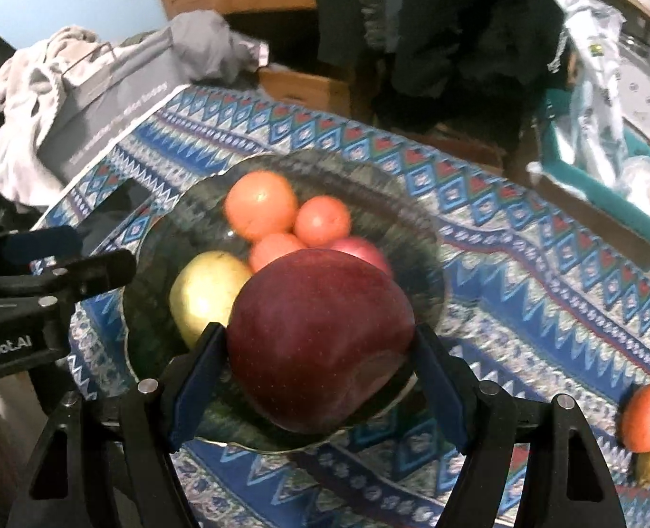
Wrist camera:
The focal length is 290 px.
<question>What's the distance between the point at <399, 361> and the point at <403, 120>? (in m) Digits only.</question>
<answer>0.74</answer>
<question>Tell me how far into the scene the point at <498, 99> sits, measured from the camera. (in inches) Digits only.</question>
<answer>17</answer>
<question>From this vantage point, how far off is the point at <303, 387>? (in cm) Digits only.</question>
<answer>9</answer>
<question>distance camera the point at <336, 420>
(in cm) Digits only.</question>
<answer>10</answer>
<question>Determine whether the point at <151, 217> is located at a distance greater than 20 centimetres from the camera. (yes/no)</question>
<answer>yes</answer>
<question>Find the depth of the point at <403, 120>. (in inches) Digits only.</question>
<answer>27</answer>
